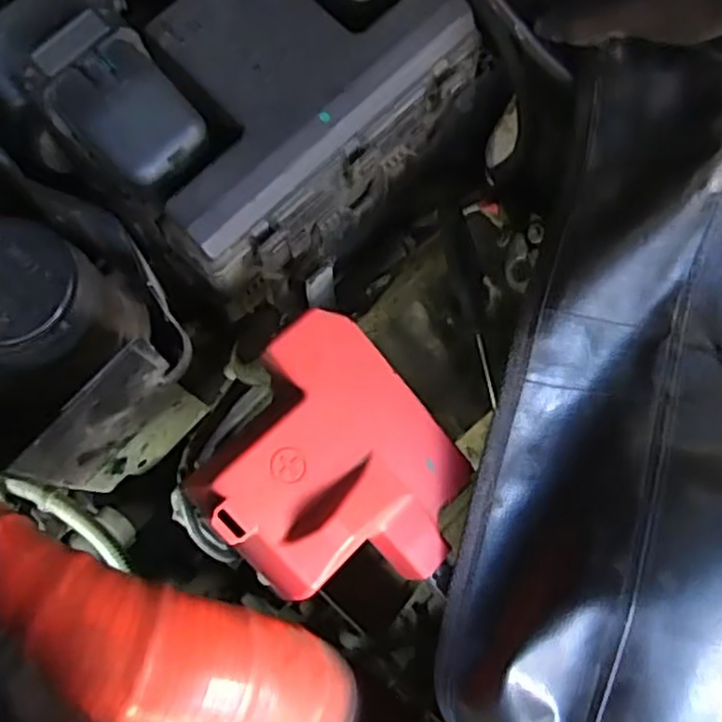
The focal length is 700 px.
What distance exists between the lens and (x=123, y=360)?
359mm

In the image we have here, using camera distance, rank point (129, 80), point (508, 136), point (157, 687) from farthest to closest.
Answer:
point (508, 136), point (129, 80), point (157, 687)

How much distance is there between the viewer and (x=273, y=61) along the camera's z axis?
41.2cm

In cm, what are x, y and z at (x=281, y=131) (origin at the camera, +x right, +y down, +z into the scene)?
(-4.3, -12.4, 40.3)

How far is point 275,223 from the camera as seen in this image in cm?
41.7

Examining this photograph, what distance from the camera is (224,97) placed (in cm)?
41.0

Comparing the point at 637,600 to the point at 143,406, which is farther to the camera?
the point at 143,406

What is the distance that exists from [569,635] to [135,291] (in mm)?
313

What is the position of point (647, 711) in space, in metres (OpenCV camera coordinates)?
(0.146, 0.179, 0.335)

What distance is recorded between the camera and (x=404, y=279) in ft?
1.991

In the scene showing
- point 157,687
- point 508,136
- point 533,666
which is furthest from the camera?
point 508,136

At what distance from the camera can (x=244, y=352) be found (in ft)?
1.549

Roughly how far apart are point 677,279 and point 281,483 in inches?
9.80

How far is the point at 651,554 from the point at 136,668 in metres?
0.259

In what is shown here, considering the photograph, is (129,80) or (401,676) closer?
(129,80)

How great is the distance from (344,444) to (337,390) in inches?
1.20

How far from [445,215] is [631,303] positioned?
0.671ft

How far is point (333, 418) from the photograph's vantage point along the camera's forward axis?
0.386 m

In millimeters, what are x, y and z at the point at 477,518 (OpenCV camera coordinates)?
(66, 90, 384)

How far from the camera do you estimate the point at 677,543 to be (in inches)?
13.89

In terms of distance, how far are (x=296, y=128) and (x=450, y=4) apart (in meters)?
0.120

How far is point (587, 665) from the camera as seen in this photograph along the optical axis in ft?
1.129

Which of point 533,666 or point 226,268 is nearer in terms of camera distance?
point 533,666
